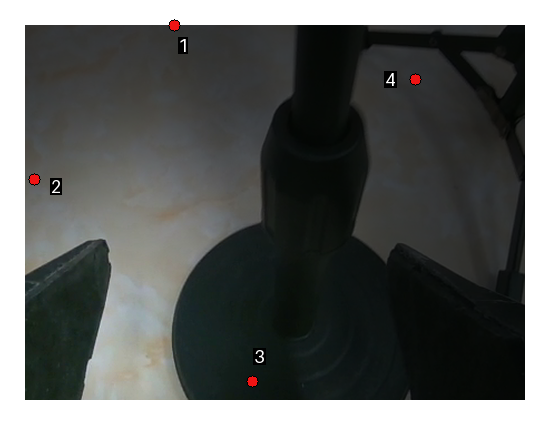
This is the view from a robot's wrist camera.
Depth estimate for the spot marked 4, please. 307 millimetres.
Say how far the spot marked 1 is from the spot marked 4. 168 millimetres.
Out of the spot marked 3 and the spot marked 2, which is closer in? The spot marked 3.
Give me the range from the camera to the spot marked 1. 331 millimetres.
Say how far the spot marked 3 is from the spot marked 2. 171 millimetres.
